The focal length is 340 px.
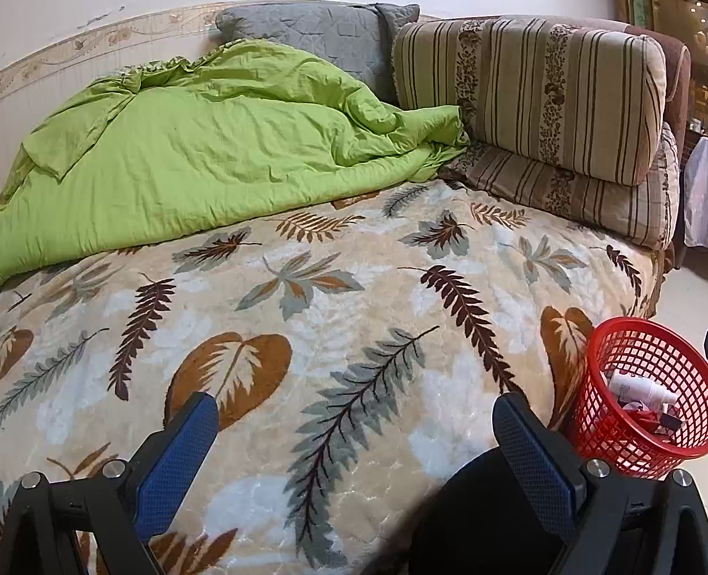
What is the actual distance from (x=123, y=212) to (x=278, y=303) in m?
0.404

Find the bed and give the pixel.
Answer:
(359,317)

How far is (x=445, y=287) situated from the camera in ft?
1.362

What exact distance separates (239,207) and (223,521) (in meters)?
0.554

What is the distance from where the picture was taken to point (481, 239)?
0.528 meters

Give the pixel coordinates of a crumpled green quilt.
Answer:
(203, 150)

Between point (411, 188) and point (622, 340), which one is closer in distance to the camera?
point (622, 340)

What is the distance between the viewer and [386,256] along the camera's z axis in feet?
1.622

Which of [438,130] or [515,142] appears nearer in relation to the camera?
[515,142]

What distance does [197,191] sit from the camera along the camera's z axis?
1.980ft

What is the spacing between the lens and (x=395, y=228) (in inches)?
22.73

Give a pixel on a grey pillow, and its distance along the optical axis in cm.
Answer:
[314, 36], 81.0 cm

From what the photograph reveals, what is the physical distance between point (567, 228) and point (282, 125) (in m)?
0.668

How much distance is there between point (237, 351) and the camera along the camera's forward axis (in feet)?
1.075

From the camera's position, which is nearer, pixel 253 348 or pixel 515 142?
pixel 253 348

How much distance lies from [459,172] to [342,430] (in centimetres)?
73.2

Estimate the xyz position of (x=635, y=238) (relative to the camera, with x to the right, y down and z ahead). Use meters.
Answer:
(0.561, -0.104, 0.508)

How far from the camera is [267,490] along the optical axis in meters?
0.204

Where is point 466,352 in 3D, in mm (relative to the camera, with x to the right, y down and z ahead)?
(109, 62, 315)

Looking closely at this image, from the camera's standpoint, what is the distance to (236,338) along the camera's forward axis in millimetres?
345
